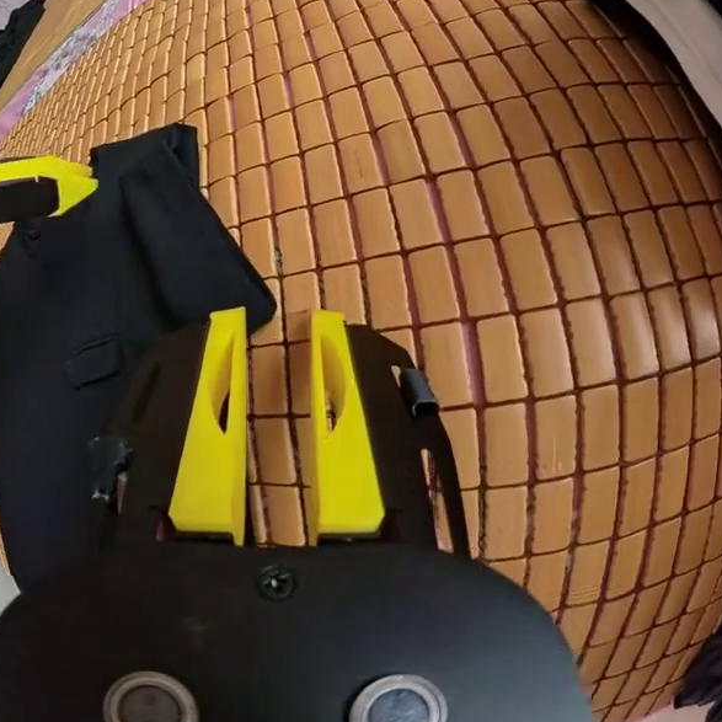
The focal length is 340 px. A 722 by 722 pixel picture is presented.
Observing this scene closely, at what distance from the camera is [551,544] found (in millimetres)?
157

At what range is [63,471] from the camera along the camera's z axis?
24.4 cm

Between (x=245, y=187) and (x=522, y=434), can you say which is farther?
(x=245, y=187)

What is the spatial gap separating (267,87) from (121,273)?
7.47 inches

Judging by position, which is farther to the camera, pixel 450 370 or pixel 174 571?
pixel 450 370

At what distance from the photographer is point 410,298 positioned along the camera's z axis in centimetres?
17.7

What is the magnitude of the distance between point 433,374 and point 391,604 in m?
0.132

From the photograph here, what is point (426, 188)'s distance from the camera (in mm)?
175

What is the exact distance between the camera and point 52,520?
0.821ft

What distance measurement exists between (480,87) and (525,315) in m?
0.137

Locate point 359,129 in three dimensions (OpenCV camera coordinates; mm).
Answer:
(5, -140, 183)

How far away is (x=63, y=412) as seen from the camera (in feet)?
0.795

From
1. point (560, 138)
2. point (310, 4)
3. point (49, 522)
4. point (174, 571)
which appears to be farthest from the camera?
point (49, 522)

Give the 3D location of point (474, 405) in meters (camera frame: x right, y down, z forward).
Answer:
(0.056, 0.022, 0.168)

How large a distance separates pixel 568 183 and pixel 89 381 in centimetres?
36.8

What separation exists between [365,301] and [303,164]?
0.330 feet

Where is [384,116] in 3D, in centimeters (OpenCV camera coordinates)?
(2.1, -14.6, 17.9)

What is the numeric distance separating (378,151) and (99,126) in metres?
0.339

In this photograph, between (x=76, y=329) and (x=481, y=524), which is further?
(x=76, y=329)

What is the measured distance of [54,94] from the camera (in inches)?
11.92

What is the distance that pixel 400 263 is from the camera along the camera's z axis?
0.178 metres

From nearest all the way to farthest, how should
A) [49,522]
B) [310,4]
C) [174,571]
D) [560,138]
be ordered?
[174,571] < [560,138] < [310,4] < [49,522]

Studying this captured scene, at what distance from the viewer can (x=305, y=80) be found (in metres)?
0.191
